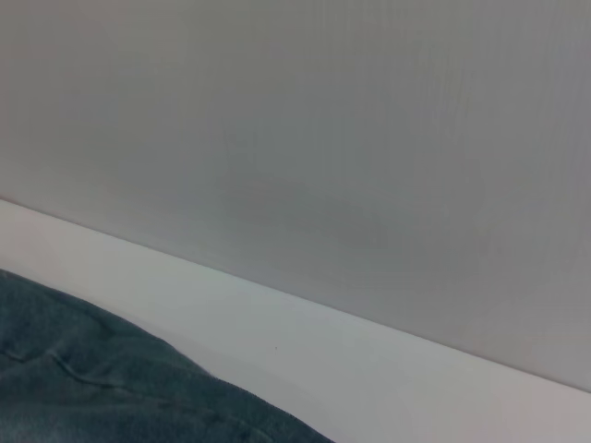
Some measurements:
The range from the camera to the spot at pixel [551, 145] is 0.246m.
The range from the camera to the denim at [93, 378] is 0.321m.
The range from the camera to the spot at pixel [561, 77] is 0.228m.
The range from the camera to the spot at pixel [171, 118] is 0.346m.
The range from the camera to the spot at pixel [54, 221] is 0.477m.
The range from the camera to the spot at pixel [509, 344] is 0.330m.
